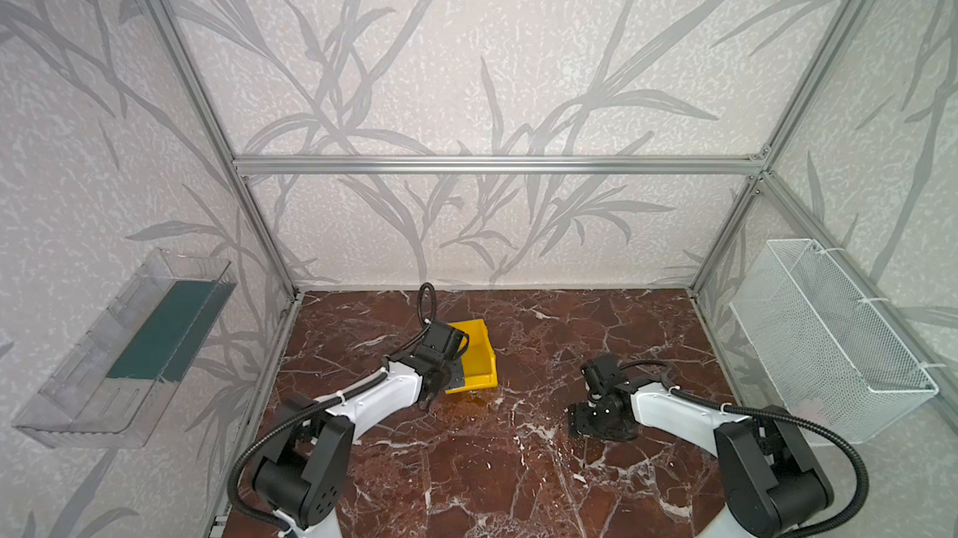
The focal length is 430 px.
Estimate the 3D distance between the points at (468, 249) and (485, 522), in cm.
69.1
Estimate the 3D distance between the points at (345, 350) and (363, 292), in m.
0.22
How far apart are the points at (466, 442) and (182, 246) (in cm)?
69.7
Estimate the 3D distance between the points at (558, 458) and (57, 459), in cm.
82.5
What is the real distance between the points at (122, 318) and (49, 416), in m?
0.18
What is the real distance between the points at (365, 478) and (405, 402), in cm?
33.9
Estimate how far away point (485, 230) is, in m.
1.13
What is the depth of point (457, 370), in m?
0.87
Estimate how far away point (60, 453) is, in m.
0.59
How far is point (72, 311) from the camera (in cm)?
60.6
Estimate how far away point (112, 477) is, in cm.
67.5
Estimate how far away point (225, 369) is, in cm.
97.1
